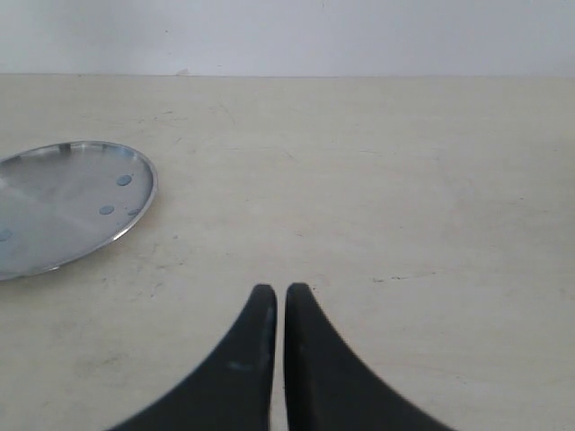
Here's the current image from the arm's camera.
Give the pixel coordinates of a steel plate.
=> [64, 202]
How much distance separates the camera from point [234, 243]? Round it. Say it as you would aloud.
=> Fifteen inches
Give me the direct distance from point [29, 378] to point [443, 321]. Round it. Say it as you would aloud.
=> Eleven inches
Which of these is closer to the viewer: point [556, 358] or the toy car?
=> Not found
